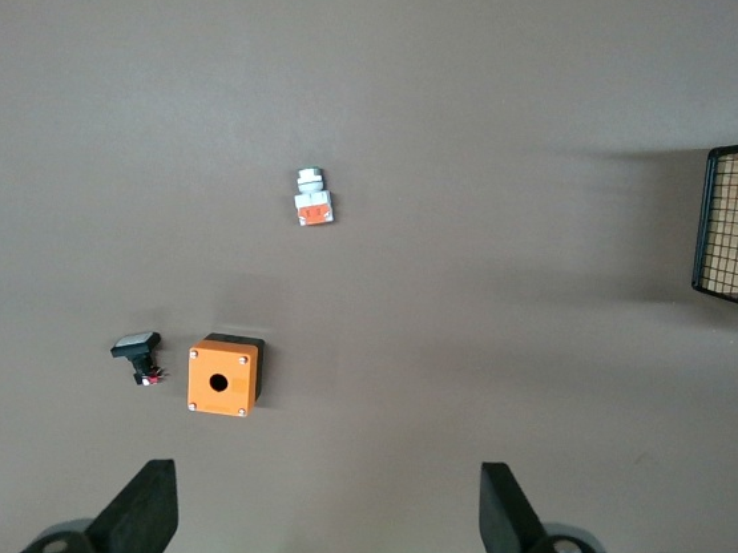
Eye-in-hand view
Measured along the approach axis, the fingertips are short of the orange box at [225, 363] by 42 centimetres.
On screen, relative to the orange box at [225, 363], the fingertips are lower.
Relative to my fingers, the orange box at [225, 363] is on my left.
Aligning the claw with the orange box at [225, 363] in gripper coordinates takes 14 centimetres left and 5 centimetres down.
